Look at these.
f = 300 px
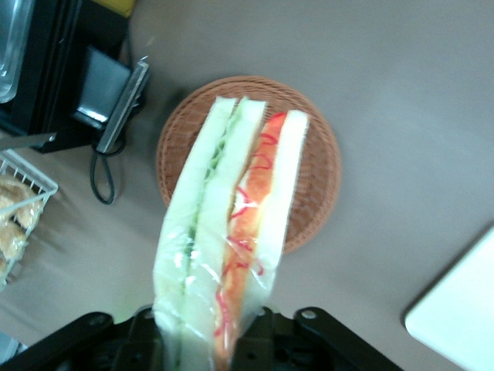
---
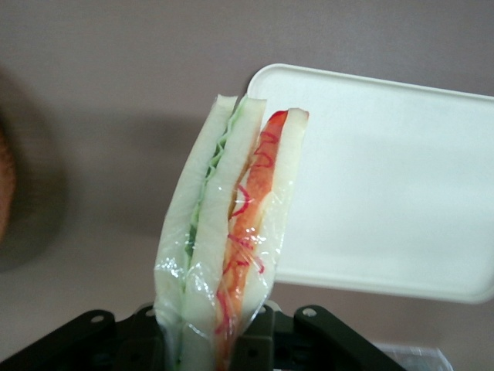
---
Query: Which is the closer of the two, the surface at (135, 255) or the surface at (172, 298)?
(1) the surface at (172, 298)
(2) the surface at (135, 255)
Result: 1
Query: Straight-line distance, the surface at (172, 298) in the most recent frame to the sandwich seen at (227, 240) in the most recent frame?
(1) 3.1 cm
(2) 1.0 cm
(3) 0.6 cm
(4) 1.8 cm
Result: 1
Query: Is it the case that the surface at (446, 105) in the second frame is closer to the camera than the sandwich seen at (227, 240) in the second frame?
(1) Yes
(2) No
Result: 2
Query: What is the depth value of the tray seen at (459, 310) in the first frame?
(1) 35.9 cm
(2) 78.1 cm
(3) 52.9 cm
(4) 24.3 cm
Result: 3
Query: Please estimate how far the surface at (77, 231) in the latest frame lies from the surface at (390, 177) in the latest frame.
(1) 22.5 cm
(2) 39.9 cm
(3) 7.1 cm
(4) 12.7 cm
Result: 2
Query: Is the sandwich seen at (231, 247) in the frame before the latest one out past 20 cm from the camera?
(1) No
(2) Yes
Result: 1
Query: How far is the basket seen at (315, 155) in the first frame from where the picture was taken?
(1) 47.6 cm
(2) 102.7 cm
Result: 1
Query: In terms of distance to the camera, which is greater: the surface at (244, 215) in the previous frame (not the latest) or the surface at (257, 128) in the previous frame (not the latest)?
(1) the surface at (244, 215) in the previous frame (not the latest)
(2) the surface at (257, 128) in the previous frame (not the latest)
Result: 2
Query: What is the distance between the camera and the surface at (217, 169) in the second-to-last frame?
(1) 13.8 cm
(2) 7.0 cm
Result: 1
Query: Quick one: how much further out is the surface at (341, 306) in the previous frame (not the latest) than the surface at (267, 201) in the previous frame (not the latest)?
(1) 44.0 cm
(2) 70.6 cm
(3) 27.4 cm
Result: 1
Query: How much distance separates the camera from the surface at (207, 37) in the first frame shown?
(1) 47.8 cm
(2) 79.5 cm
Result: 1
